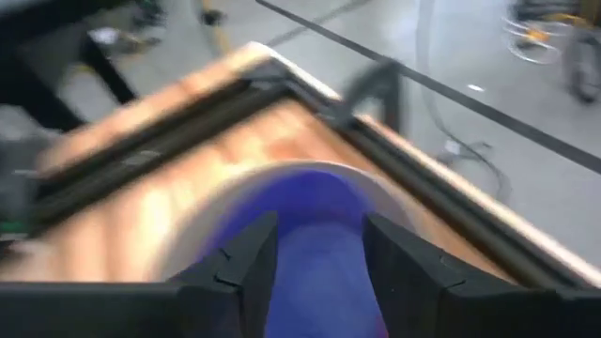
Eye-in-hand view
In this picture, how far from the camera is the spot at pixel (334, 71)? 1953 millimetres
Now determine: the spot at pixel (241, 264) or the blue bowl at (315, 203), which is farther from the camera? the blue bowl at (315, 203)
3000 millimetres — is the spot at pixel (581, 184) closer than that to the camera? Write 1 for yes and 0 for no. 1
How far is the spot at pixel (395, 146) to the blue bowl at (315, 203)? 104 millimetres
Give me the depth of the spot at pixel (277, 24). 2664 millimetres
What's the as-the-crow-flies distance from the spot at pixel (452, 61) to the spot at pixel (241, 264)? 2005 millimetres
